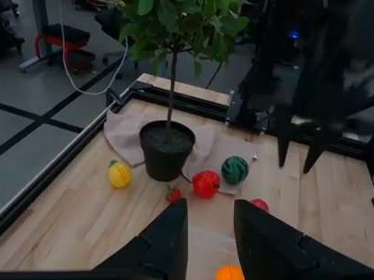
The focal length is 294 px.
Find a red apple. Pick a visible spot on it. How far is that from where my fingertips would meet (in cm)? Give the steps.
Where the fingertips would meet: pixel (212, 216), depth: about 11.0 cm
Red apple: pixel (205, 183), depth: about 61.5 cm
Ahead = object depth - fingertip depth = 61.5 - 11.0 = 50.5 cm
Right of the fingertips: about 3.2 cm
Down from the fingertips: about 1.9 cm
Total distance = sqrt(ahead^2 + right^2 + down^2) = sqrt(50.5^2 + 3.2^2 + 1.9^2) = 50.6 cm
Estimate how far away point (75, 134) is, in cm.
207.5
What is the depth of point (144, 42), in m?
0.459
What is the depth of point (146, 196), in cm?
62.1
